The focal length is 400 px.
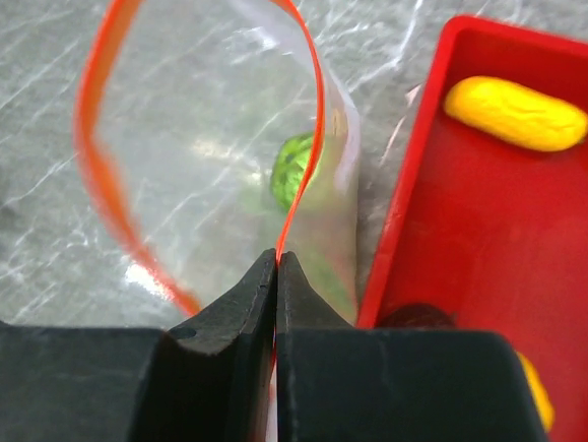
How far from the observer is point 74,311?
426 mm

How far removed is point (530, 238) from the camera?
15.23 inches

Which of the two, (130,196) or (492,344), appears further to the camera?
(130,196)

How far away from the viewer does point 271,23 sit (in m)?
0.431

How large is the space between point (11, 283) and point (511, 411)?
0.523 m

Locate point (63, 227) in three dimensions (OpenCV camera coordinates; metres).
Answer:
(-0.253, 0.007, 0.434)

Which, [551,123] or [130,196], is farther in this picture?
[130,196]

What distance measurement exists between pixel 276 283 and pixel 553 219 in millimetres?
375

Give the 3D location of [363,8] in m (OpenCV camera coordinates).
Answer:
(0.075, -0.230, 0.424)

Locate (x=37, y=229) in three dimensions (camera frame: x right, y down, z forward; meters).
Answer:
(-0.285, 0.009, 0.437)

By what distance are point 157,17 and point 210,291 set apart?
0.312 metres

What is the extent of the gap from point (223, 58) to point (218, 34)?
0.030m

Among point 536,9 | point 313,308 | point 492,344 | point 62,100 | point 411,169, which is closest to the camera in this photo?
point 492,344

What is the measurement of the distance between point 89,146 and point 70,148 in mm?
23

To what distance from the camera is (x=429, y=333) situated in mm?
34

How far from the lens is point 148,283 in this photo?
16.56 inches

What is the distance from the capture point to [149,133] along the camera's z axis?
1.424 ft

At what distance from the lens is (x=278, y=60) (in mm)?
428

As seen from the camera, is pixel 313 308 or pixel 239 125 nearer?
pixel 313 308

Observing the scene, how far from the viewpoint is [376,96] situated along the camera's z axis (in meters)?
0.415

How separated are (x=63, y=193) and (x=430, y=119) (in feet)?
1.274

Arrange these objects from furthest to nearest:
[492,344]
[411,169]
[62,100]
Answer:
1. [62,100]
2. [411,169]
3. [492,344]

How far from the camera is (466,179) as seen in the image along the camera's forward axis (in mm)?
397
